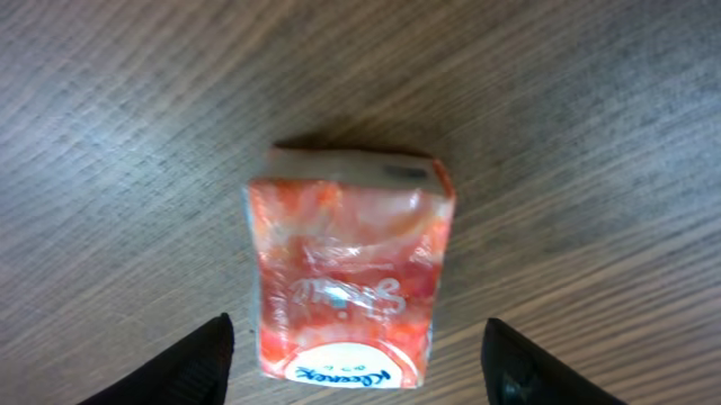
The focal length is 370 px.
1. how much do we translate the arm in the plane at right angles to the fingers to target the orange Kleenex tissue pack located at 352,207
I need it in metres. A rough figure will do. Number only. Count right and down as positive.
(0.00, -0.03)
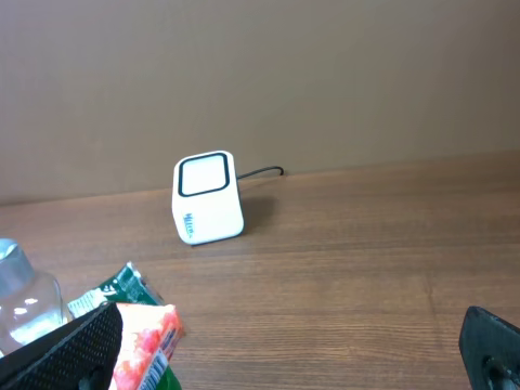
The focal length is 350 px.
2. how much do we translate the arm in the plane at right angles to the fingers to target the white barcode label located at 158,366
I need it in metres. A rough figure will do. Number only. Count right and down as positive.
(-0.07, 0.10)
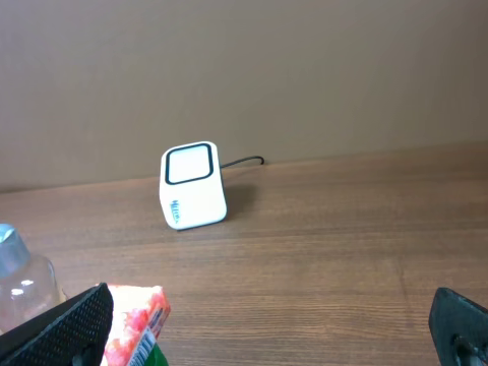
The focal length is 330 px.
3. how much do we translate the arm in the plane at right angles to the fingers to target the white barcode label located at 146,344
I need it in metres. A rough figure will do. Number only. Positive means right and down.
(-0.07, 0.10)
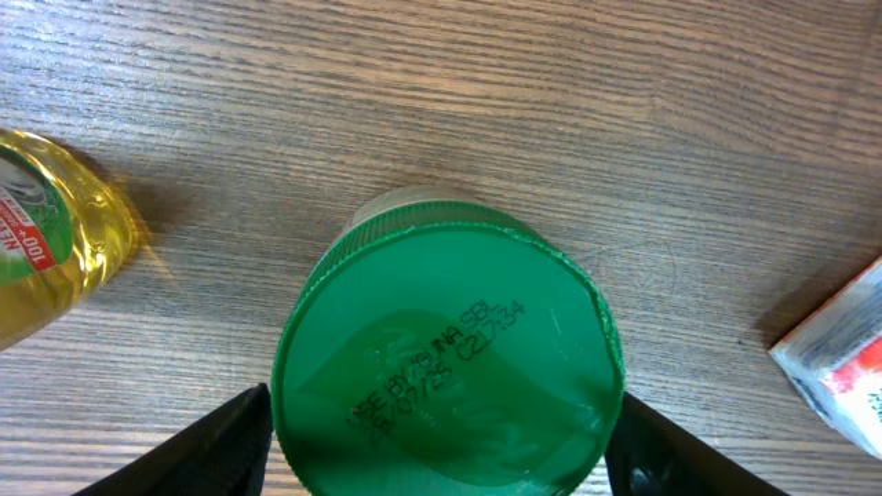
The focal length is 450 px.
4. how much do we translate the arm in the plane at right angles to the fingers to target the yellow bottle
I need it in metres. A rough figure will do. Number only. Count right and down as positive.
(-0.10, -0.02)
